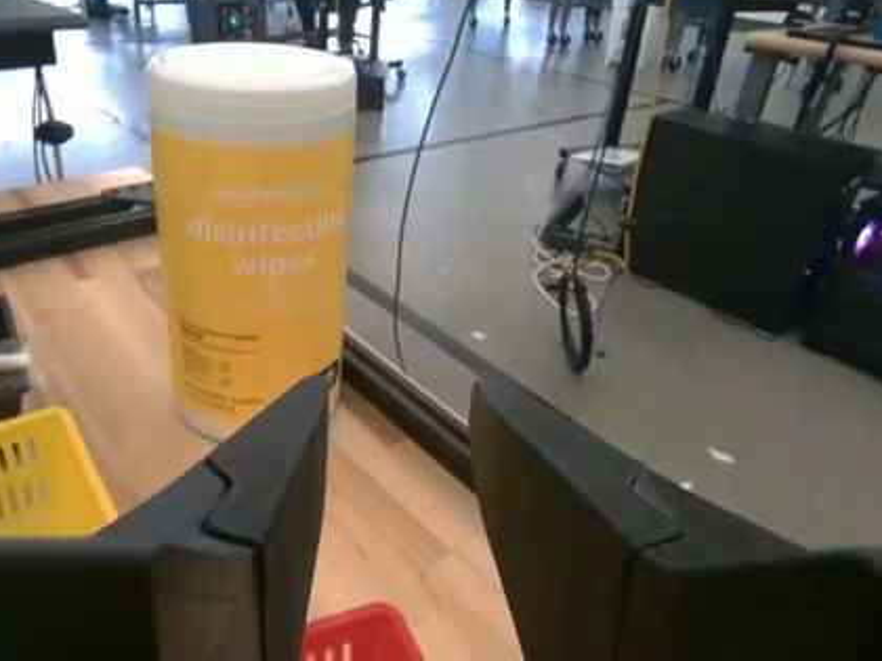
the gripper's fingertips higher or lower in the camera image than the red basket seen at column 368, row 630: higher
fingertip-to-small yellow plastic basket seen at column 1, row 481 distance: 300 mm
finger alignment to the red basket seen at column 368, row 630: left: 4 mm, down: 149 mm
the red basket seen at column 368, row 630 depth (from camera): 250 mm
